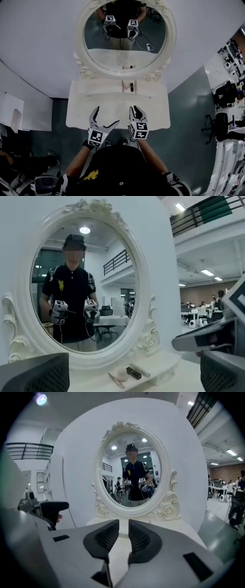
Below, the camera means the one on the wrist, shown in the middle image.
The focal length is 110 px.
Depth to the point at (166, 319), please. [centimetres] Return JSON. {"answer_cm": 66.6}
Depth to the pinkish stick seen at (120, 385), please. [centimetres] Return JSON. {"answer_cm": 32.2}
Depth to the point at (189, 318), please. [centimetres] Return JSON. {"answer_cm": 485.2}
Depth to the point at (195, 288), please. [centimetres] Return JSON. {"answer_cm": 477.0}
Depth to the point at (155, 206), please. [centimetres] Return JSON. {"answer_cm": 78.8}
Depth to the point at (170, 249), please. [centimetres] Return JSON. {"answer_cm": 82.1}
